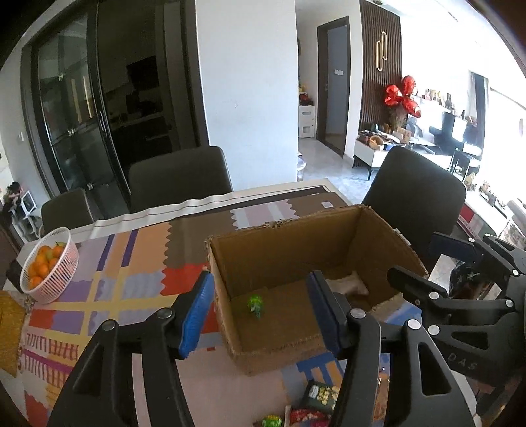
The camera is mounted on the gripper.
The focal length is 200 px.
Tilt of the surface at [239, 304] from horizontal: 6 degrees
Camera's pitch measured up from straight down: 53 degrees
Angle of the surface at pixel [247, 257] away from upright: 1 degree
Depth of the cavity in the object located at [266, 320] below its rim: 0.144 m
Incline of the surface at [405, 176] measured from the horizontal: 65 degrees
